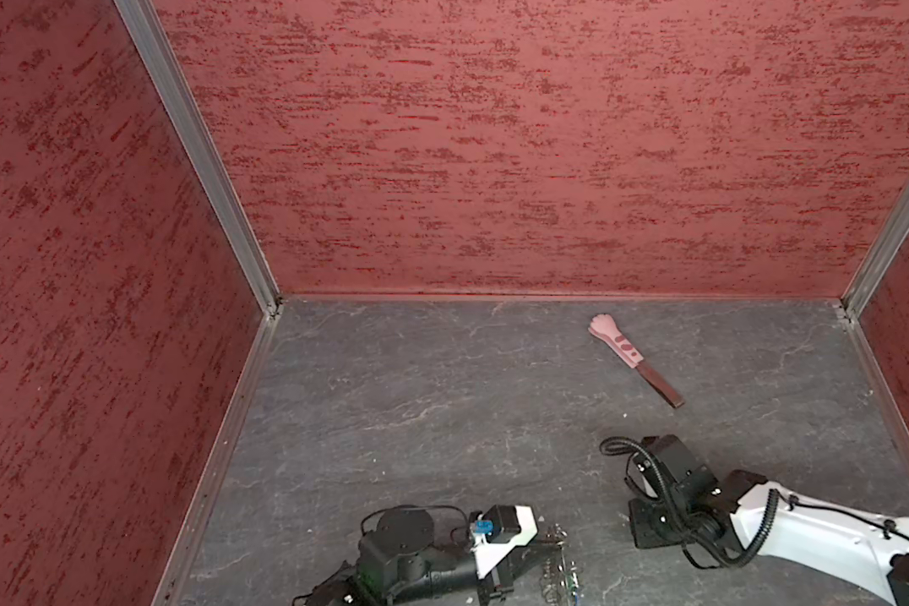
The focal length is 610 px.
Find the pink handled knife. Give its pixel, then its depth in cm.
(604, 326), 115.3 cm
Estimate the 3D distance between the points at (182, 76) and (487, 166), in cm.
47.8
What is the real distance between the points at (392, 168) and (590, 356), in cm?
48.5
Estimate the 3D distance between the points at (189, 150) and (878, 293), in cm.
127.6
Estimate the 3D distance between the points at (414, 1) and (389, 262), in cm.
49.3
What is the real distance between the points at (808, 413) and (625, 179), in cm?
51.9
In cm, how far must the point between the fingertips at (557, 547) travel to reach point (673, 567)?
25.7
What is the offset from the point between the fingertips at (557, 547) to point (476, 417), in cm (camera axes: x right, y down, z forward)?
-13.0, -12.1, 33.6
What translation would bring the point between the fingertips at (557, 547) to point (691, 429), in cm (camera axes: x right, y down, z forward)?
24.2, -10.0, 33.2
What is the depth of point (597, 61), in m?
0.895
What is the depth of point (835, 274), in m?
1.228
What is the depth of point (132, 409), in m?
0.851
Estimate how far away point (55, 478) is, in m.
0.716
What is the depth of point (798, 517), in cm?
57.4
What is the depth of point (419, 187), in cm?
106.7
